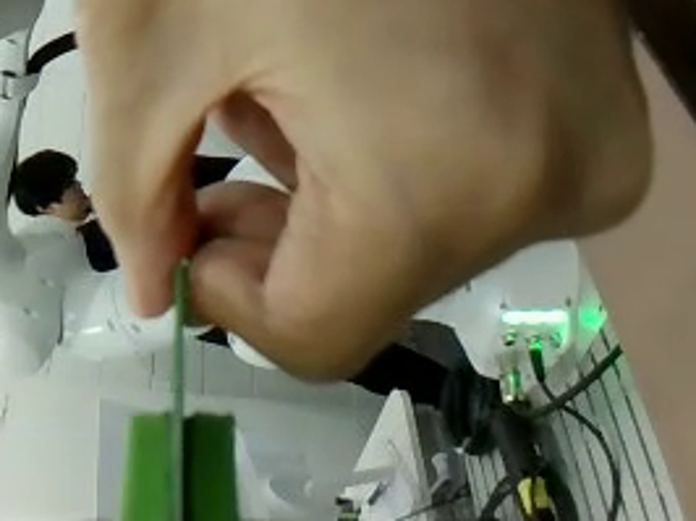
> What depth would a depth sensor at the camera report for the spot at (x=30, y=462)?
2805mm.
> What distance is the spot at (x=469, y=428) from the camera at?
About 1242mm.
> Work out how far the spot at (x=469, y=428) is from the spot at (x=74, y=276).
Around 554mm.
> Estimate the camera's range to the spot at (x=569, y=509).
1003mm from the camera.
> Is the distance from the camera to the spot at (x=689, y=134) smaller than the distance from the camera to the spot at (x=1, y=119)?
Yes.
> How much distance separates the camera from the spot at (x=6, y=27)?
Roughly 838mm from the viewpoint.
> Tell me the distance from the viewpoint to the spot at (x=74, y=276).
It's roughly 1090mm from the lens.
